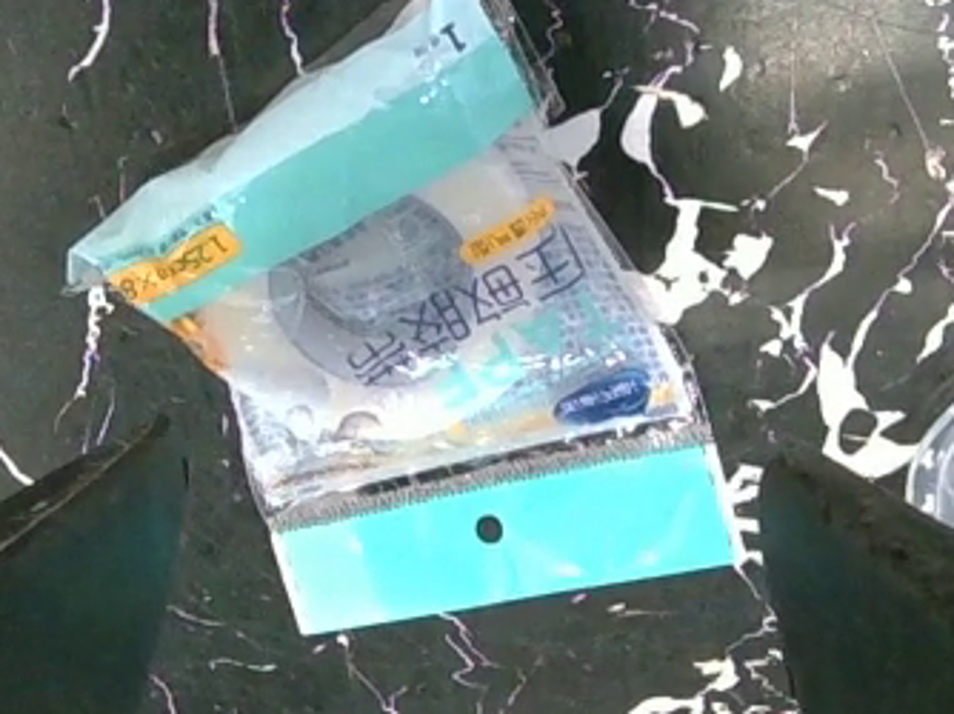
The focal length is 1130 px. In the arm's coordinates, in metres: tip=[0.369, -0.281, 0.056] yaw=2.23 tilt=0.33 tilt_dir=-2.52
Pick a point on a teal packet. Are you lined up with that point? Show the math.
Teal packet: pixel (478, 429)
Where the gripper would land: (466, 372)
Offset right in the picture ≈ 0.001 m
Offset up in the picture ≈ -0.011 m
Picture right, in the arm's axes = (cos(yaw), sin(yaw)) = (cos(2.23), sin(2.23)) = (-0.612, 0.790)
Picture up, in the arm's axes = (-sin(yaw), cos(yaw)) = (-0.790, -0.612)
Move = offset right * picture right + offset up * picture up = 0.001 * (-0.612, 0.790) + (-0.011) * (-0.790, -0.612) = (0.008, 0.008) m
Target = tip + move = (0.369, -0.281) + (0.008, 0.008) = (0.377, -0.273) m
Length of the move = sqrt(0.008^2 + 0.008^2) = 0.011 m
Lined up (within 0.02 m)? 0.011 < 0.02, so yes
